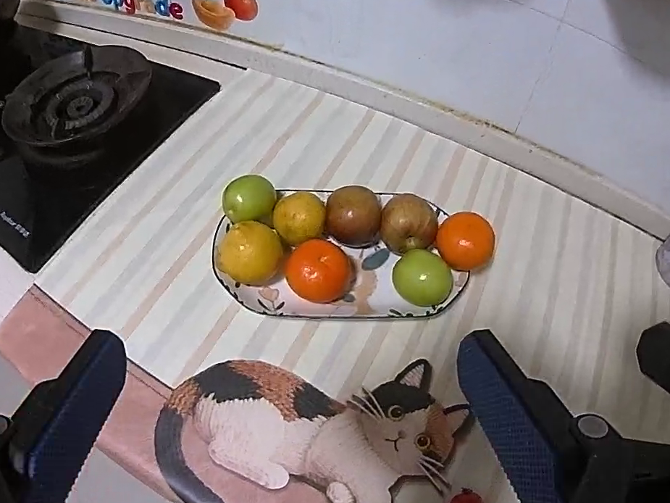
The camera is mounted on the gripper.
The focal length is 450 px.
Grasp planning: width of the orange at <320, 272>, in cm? Around 6.5 centimetres, I'd say.
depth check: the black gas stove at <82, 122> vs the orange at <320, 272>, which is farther The black gas stove is the farther one.
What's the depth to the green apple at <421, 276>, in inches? About 16.6 inches from the camera.
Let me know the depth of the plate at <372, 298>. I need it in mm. Its depth is about 456 millimetres.
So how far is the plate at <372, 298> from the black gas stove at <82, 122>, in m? They're about 0.473 metres apart.
